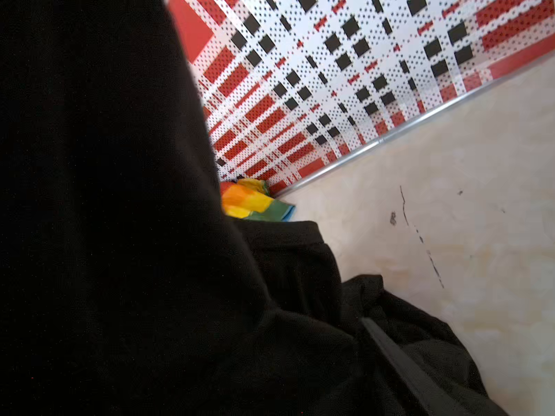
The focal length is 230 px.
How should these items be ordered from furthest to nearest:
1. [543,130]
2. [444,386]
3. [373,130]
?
[373,130] → [543,130] → [444,386]

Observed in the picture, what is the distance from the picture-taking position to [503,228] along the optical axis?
0.790ft

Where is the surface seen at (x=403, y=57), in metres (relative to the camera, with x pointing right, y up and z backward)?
(0.197, 0.221, -0.369)

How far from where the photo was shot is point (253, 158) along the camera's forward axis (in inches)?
21.88

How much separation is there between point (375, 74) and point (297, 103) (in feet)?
0.445

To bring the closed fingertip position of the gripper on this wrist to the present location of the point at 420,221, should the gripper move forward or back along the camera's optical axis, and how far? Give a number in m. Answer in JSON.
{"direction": "forward", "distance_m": 0.205}

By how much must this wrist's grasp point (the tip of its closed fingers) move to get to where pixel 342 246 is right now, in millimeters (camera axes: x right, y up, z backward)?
(104, -6, -265)

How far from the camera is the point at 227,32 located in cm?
36.0

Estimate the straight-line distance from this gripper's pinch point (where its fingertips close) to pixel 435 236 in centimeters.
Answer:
26.4

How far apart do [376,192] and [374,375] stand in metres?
0.321

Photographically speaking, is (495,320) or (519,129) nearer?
(495,320)

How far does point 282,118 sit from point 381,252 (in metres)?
0.300

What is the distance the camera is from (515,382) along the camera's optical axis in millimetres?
188

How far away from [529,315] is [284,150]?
1.417 feet

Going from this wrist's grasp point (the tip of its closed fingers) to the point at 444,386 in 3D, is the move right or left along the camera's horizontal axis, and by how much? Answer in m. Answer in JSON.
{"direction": "right", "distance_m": 0.105}

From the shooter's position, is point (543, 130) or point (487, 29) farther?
point (487, 29)

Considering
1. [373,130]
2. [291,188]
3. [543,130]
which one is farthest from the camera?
[291,188]

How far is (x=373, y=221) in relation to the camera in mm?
346

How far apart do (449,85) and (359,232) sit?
0.269 m

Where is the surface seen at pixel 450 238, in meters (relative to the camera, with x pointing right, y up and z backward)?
(0.191, -0.031, -0.268)

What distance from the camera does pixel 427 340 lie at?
0.685ft

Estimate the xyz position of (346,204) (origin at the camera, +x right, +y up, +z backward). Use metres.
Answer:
(0.115, 0.005, -0.400)

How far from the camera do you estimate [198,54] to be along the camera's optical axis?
38.7 centimetres

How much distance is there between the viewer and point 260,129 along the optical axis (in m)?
0.493

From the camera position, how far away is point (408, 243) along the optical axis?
11.66 inches

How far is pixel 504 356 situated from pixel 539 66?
329mm
